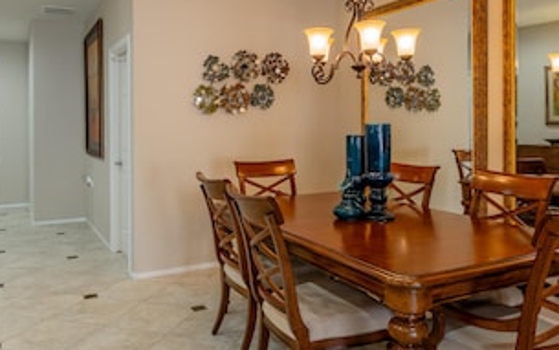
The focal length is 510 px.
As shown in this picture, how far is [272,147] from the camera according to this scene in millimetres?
4645

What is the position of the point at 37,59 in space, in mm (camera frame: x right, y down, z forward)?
(-3073, -1474, 6325)

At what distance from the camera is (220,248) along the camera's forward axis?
287 cm

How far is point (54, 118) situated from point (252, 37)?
340 centimetres

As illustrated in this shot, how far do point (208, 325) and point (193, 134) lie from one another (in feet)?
5.54

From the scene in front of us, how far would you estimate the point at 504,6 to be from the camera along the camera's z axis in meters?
3.23

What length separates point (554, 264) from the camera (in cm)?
172

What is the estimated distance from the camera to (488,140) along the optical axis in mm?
3456

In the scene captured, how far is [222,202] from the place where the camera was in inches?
104

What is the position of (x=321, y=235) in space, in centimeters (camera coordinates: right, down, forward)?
(18, 25, 220)

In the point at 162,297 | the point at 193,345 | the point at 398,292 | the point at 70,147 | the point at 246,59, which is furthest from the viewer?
the point at 70,147

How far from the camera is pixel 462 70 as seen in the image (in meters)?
3.60

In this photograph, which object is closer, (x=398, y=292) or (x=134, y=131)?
(x=398, y=292)

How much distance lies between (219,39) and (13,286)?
257 cm

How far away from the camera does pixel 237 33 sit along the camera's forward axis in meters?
4.39

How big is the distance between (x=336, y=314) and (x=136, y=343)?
4.64 feet

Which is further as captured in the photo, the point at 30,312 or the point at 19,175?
the point at 19,175

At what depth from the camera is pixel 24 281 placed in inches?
160

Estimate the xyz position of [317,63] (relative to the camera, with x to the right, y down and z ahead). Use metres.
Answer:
(0.23, -0.67, 3.01)

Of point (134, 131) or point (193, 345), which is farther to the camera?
point (134, 131)

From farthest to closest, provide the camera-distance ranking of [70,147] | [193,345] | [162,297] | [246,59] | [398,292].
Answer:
1. [70,147]
2. [246,59]
3. [162,297]
4. [193,345]
5. [398,292]

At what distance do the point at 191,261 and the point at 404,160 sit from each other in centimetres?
198

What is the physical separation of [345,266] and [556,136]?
2042 mm
